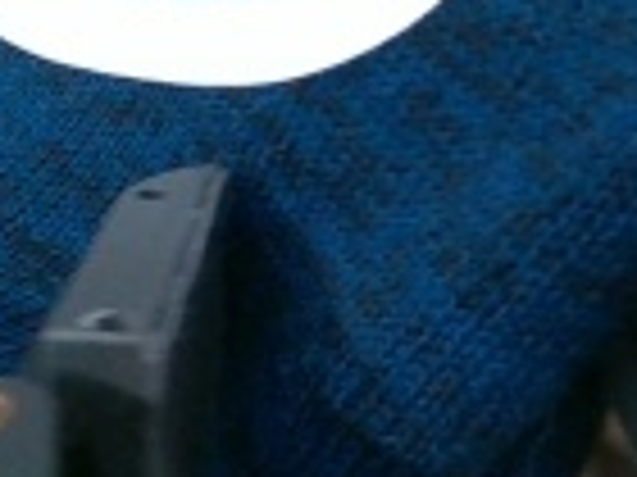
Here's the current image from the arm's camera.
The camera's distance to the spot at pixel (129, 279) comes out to 78 millimeters.
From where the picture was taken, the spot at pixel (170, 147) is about 102 millimeters away.
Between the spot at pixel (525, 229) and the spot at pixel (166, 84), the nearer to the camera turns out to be the spot at pixel (525, 229).
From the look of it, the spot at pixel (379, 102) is 93 millimeters from the camera.
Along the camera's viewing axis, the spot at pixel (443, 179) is 87 millimeters out.
